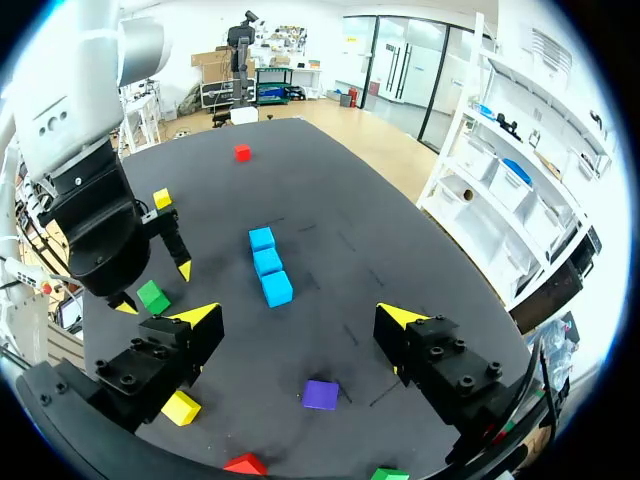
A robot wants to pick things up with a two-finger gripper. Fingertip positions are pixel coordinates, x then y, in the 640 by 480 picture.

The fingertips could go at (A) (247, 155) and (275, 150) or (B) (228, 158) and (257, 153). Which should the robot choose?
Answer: B

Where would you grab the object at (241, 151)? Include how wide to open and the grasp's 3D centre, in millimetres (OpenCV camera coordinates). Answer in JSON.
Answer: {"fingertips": [[231, 157], [254, 154]], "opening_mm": 56, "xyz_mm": [-155, -189, 477]}

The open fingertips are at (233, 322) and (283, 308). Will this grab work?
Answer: No

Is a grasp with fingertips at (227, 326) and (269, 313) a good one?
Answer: No

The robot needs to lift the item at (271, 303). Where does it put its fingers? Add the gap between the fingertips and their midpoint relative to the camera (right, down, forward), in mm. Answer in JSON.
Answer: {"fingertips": [[257, 299], [296, 286]], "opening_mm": 52, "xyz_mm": [-37, 74, 255]}

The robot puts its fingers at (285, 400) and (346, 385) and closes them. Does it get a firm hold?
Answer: Yes

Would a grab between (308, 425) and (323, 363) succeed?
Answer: Yes

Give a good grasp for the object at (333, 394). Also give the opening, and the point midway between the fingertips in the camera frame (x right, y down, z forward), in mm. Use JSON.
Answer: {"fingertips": [[292, 390], [342, 397]], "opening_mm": 54, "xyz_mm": [11, 170, 175]}

